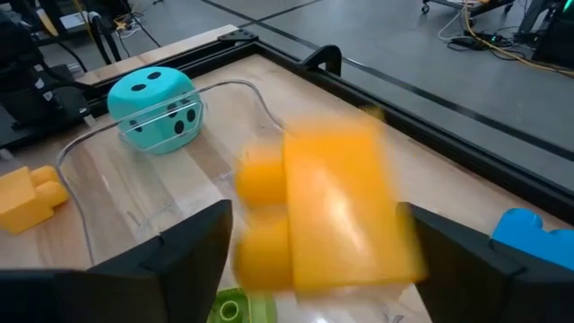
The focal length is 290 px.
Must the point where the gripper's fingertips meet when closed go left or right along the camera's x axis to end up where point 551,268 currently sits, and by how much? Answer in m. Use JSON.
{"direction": "right", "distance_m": 0.044}

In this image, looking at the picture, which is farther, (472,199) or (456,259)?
(472,199)

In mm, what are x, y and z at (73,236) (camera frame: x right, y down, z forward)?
(-218, 76, 294)

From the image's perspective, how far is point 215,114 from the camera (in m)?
0.431

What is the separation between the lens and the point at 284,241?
9.5 cm

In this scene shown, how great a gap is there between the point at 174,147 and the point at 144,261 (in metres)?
0.336

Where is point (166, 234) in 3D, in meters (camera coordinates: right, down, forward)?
(-0.032, 0.019, 0.076)

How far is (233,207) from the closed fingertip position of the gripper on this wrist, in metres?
0.216

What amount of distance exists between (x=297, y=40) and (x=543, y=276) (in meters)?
3.014

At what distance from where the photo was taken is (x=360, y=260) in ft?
0.283

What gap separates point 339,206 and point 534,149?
6.692 feet

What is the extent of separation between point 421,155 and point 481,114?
6.227 feet

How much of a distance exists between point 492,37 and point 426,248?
10.381 feet

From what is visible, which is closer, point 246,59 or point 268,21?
point 246,59

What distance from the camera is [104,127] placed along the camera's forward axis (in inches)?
16.59

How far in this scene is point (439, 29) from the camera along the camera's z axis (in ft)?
9.162

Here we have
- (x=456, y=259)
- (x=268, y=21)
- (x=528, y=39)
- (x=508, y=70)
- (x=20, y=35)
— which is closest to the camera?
(x=456, y=259)

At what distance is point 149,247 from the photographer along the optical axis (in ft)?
0.224

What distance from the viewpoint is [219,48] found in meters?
0.569

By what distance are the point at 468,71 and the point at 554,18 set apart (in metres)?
0.620

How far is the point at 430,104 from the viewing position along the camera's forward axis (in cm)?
197.5

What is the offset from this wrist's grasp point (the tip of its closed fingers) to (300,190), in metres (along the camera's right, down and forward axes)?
(-0.006, -0.009, -0.009)

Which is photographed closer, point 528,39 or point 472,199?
point 472,199

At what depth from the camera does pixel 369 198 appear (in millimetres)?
96

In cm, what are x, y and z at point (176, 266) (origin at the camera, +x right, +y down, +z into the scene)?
(-2.5, 2.3, 6.4)

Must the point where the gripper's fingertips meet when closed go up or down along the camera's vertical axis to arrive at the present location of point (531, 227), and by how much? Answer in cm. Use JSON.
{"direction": "down", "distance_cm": 3.4}

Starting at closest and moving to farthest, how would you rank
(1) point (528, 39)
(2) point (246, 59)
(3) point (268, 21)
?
(2) point (246, 59) → (1) point (528, 39) → (3) point (268, 21)
